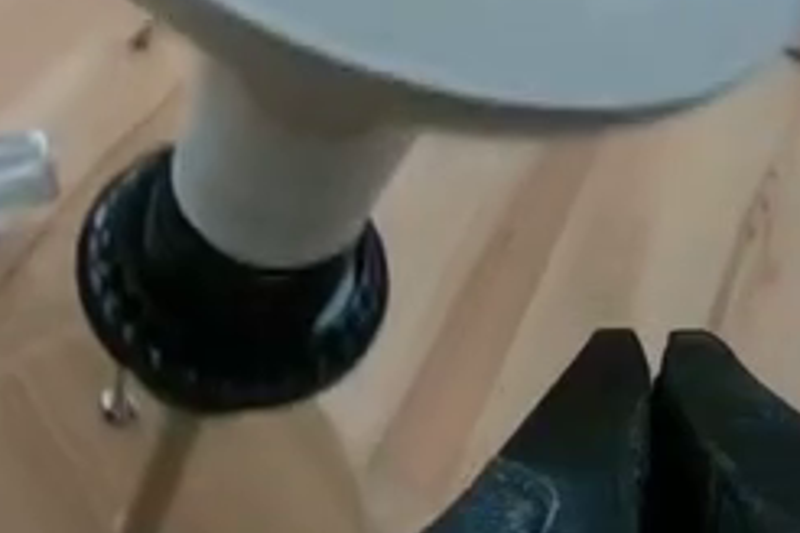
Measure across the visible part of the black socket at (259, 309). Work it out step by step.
Real span ≈ 5.2 cm
Endpoints: (79, 241), (365, 350)
Apparent span = √((365 - 79)² + (350 - 241)²) = 306 px
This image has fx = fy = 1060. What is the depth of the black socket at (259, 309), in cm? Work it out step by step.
Depth = focal length · real span / apparent span = 1060 · 5.2 / 306 = 18.0 cm
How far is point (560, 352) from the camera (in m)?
0.449
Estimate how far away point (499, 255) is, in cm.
46.2
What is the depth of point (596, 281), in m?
0.477
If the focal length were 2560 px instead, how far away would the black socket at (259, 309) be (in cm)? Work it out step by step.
Depth = focal length · real span / apparent span = 2560 · 5.2 / 306 = 43.5 cm
